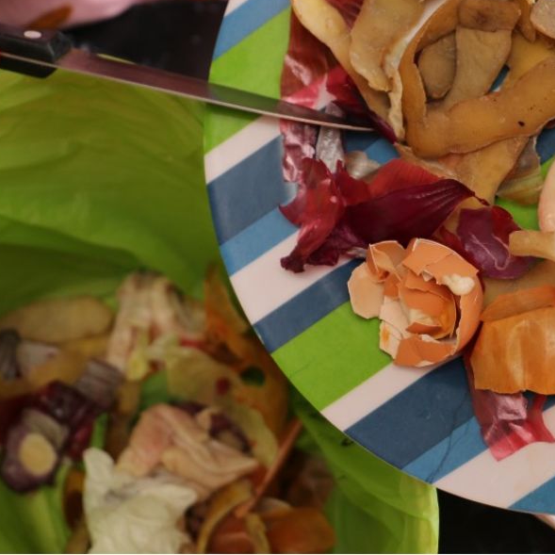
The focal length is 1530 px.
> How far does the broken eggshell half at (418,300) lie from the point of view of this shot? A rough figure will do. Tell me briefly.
Close to 0.50 m.
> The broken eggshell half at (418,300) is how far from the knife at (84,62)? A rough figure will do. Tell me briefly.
Just about 0.14 m.
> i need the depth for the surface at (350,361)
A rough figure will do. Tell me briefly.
The surface at (350,361) sits about 0.51 m away.
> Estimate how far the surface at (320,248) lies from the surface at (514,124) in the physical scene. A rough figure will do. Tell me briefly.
Approximately 0.08 m.
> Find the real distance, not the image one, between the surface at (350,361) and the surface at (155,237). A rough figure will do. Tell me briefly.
Roughly 0.20 m in a straight line.
